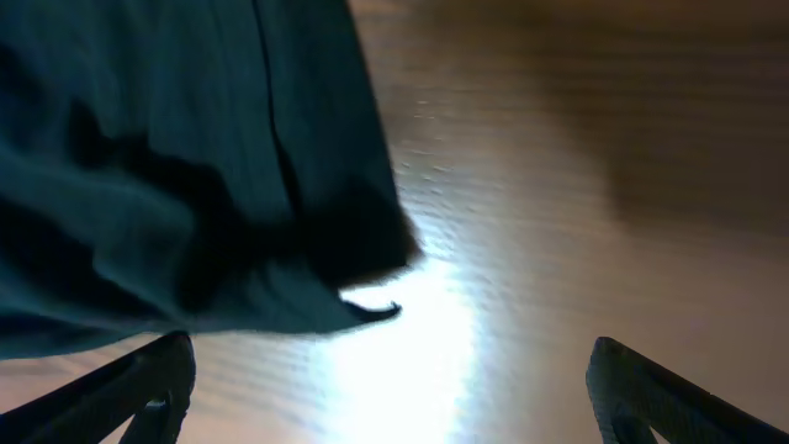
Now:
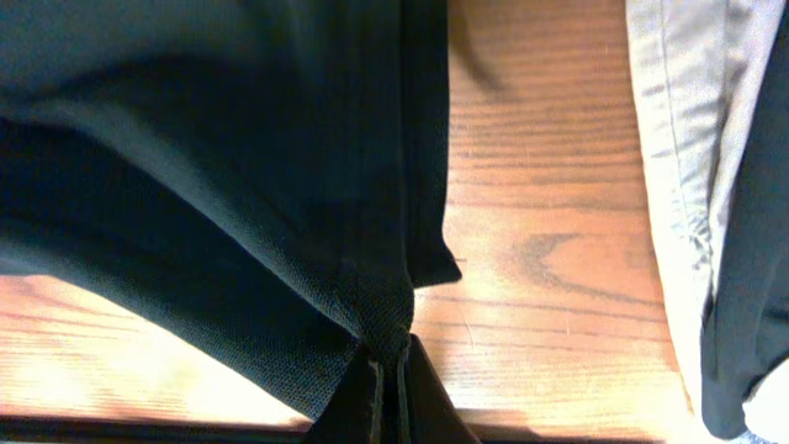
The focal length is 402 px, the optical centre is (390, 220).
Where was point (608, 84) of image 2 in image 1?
out of view
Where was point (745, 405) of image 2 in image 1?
out of view
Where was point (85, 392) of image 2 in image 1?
out of view
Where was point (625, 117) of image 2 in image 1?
out of view
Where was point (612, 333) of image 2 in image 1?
out of view
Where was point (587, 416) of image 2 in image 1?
out of view
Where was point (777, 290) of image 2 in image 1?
out of view
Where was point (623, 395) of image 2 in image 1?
out of view
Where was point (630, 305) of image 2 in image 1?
out of view
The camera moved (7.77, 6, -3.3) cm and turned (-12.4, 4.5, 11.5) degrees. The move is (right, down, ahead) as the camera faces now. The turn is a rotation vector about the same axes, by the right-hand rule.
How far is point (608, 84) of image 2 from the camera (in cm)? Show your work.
Match in image 1: out of view, so can't triangulate
Depth by eye ≈ 17.3 cm
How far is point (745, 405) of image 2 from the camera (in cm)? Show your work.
Match in image 1: out of view, so can't triangulate
Depth by eye ≈ 23.2 cm
